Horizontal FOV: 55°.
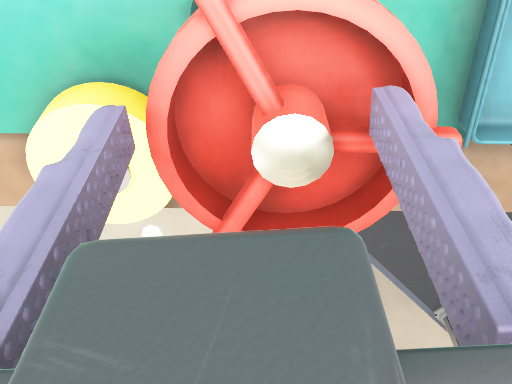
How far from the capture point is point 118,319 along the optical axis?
4.2 centimetres

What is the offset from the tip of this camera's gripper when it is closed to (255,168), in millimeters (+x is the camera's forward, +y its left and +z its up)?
(17, -2, -16)

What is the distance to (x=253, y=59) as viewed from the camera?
15.6 centimetres

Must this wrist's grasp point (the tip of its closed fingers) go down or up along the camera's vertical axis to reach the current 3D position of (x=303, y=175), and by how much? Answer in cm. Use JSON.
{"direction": "down", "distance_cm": 1.9}

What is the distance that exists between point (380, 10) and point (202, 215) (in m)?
0.097

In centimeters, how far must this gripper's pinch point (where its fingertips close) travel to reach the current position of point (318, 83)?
3.3

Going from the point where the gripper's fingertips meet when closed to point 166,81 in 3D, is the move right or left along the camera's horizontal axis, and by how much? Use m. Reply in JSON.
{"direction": "left", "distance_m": 0.028}

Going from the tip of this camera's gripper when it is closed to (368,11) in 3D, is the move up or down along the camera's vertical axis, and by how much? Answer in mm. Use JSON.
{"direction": "up", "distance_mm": 31}

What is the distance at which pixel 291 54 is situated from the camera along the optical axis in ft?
0.579

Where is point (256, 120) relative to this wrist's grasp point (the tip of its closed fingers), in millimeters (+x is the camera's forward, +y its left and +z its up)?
(6, -2, 0)

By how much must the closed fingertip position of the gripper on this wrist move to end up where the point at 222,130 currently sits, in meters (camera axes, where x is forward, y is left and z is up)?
(0.026, 0.011, -0.001)

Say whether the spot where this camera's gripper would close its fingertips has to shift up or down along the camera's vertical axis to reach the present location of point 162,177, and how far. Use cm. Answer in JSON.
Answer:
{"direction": "down", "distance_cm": 1.9}

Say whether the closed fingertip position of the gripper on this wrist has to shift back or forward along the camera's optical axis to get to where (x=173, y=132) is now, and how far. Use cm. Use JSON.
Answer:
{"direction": "forward", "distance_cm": 1.9}

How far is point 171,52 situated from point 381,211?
9.8 centimetres

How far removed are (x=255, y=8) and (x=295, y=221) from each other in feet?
0.296

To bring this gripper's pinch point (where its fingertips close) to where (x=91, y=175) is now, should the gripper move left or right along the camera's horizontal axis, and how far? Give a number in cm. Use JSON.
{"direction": "left", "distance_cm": 4.1}

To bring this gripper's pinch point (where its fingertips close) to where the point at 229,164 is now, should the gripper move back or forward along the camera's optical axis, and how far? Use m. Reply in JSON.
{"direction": "forward", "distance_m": 0.034}

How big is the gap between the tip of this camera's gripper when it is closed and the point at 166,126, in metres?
0.030

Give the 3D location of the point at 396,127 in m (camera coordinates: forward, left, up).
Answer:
(0.136, -0.039, 0.018)

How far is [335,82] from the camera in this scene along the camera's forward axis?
0.182 metres
